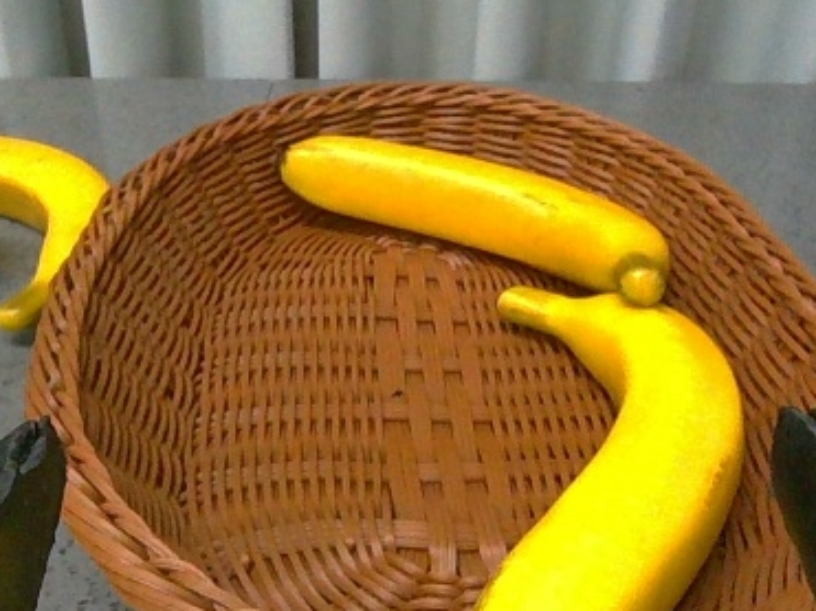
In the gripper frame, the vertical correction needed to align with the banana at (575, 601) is 113mm down.
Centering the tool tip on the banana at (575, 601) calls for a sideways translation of 54mm right.
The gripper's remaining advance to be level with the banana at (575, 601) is 64mm.
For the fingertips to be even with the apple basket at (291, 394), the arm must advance 179mm.
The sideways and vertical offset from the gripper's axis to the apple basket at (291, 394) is 19mm left and 145mm down.
